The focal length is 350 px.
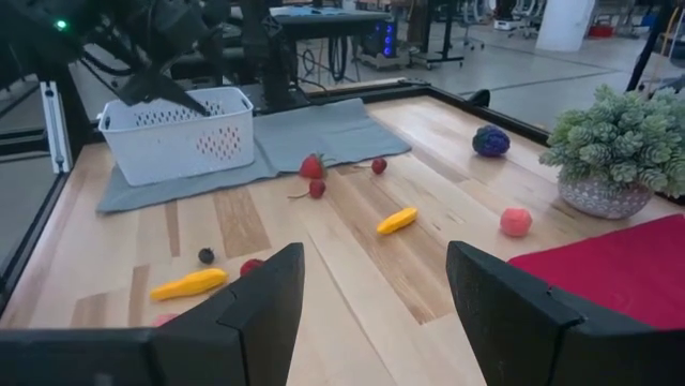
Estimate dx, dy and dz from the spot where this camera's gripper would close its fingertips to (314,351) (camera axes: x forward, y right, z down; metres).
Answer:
(0.155, -0.033, 0.101)

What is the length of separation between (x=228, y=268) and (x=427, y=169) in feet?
1.037

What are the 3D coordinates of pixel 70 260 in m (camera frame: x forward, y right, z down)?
(0.348, -0.278, 0.066)

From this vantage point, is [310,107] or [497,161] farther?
[310,107]

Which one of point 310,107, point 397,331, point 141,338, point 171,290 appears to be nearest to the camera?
point 141,338

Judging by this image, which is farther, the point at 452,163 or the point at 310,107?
the point at 310,107

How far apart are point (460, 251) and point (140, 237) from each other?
38.4 centimetres

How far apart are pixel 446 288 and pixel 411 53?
16.921ft

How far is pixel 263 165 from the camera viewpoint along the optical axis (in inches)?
20.34

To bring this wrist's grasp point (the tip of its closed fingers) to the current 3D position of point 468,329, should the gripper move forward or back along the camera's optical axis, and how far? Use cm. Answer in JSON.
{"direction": "back", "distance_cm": 1.8}

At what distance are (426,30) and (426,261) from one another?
16.904ft

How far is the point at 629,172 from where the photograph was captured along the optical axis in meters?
0.333

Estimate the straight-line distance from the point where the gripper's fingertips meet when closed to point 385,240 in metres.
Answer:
0.272

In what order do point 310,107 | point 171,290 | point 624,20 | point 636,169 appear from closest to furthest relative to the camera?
point 171,290 < point 636,169 < point 310,107 < point 624,20

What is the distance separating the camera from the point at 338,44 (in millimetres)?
1507

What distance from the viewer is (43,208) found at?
0.430 meters

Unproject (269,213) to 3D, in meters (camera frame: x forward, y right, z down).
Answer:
(0.418, -0.090, 0.023)

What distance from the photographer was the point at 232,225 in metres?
0.399

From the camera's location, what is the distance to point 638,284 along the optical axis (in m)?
0.313

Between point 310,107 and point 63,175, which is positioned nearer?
point 63,175

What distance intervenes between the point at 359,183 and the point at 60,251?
0.349 metres

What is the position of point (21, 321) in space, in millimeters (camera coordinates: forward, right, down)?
(285, -268, 105)

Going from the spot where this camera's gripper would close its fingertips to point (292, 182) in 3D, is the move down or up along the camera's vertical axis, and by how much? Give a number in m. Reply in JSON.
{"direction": "up", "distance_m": 0.036}

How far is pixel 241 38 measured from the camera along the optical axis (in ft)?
2.082

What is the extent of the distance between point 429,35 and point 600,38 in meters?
3.069

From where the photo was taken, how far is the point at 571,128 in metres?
0.391

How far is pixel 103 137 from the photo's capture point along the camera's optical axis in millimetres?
603
